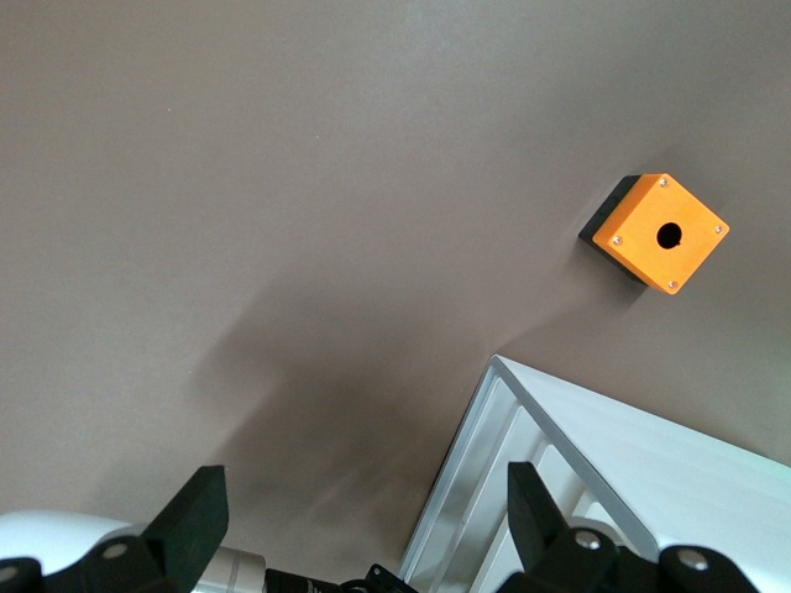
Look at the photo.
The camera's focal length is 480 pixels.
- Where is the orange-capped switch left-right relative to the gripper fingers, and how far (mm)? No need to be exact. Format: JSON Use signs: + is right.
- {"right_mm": 222}
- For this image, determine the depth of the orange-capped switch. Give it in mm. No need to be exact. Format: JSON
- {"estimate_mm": 392}
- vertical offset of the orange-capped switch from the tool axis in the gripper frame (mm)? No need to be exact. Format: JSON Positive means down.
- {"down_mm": -91}
